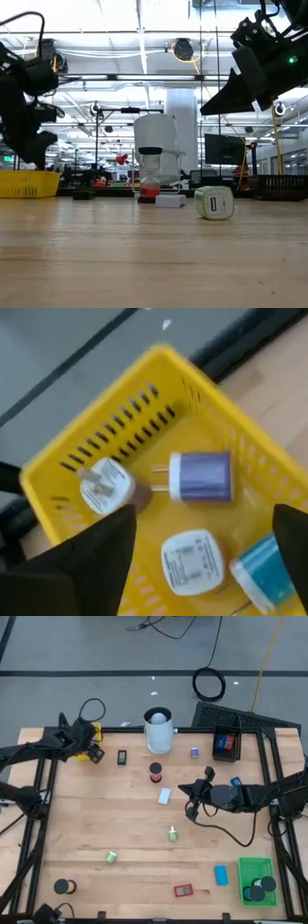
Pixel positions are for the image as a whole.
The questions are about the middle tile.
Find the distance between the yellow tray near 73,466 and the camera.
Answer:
approximately 6.6 inches
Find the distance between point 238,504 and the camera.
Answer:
approximately 6.4 inches
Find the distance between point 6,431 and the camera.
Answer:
approximately 54.5 inches
